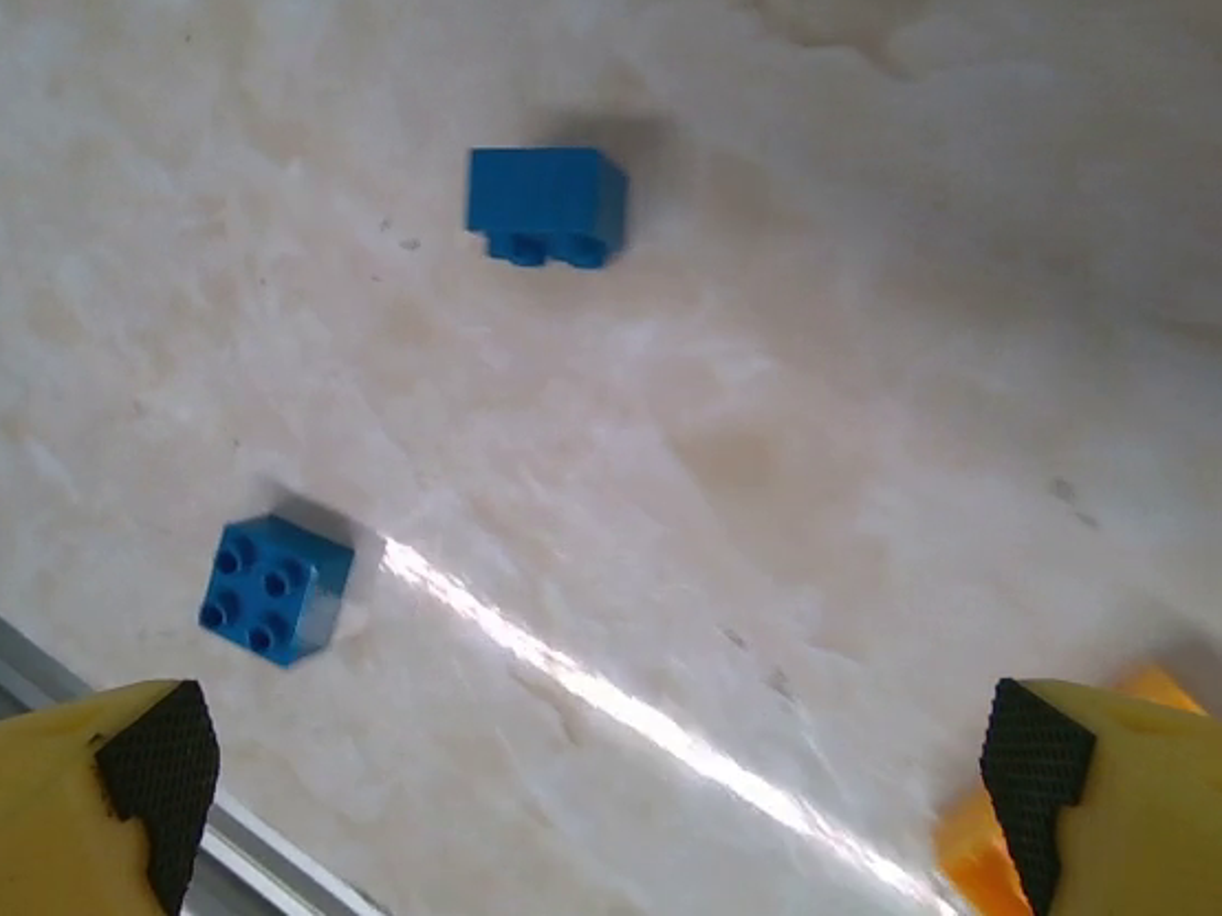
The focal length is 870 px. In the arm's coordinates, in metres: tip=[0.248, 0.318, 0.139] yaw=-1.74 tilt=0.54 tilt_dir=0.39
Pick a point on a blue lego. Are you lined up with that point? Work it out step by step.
Blue lego: at (544, 205)
Where the gripper would land: (752, 537)
Error right in the image ≈ -0.042 m
Error up in the image ≈ 0.079 m
Image right, in the arm's axes = (cos(yaw), sin(yaw)) = (cos(-1.74), sin(-1.74)) = (-0.168, -0.986)
Image up, in the arm's axes = (-sin(yaw), cos(yaw)) = (0.986, -0.168)
Move = error right × image right + error up × image up = -0.042 × (-0.168, -0.986) + 0.079 × (0.986, -0.168) = (0.085, 0.028) m
New position = tip + move = (0.248, 0.318) + (0.085, 0.028) = (0.333, 0.346) m
Distance to move = √(0.085² + 0.028²) = 0.089 m
Lined up (within 0.02 m)? 0.089 ≥ 0.02, so no
